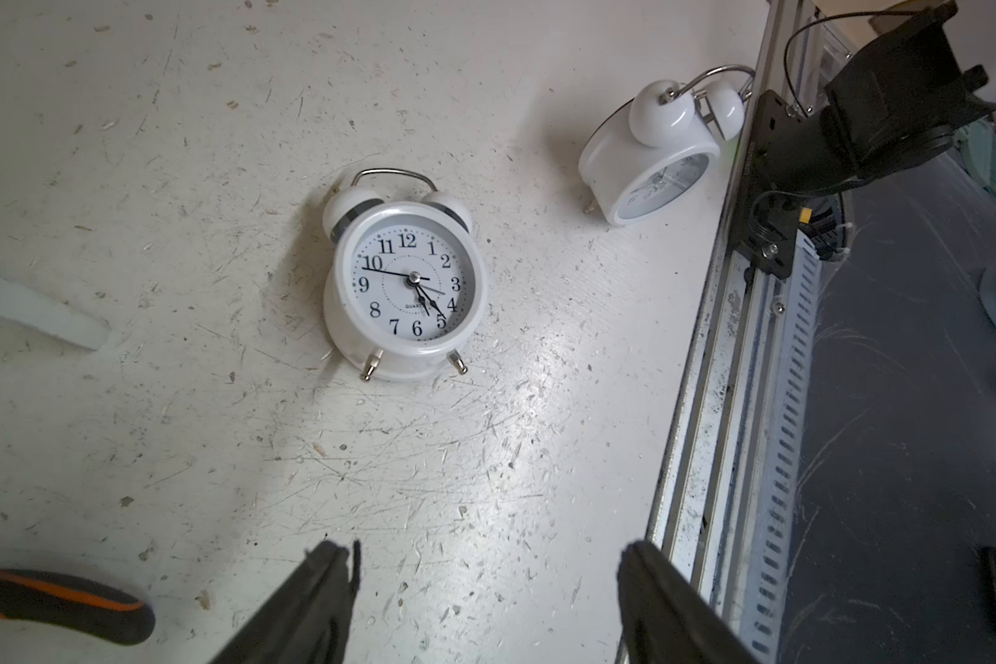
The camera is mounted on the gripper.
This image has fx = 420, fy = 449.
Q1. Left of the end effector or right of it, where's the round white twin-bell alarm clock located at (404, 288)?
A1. left

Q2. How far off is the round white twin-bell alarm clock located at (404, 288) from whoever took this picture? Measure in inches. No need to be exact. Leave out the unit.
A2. 9

